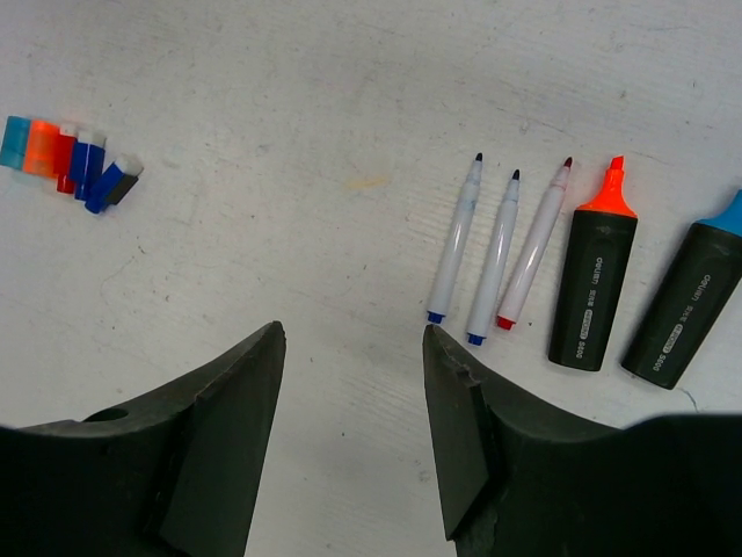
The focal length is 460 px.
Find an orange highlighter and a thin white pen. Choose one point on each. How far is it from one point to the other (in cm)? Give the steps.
Orange highlighter: pixel (604, 223), depth ≈ 20.3 cm
Thin white pen: pixel (482, 310), depth ≈ 22.1 cm
Offset in the image plane ≈ 6.5 cm
Depth offset = 22.1 - 20.3 = 1.8 cm
Distance = √(offset in the image plane² + depth offset²) = √(6.5² + 1.8²) = 6.7 cm
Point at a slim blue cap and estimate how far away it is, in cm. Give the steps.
Position in the image: (19, 127)
Opposite edges: (10, 166), (19, 118)
Size in the image = √((19 - 10)² + (166 - 118)²) = 49 px
Real size ≈ 2.9 cm
Depth = focal length × real size / size in the image = 460 × 2.9 / 49 = 27.2 cm
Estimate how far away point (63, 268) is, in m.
0.282
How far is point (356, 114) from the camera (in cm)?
24.3
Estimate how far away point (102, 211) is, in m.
0.275
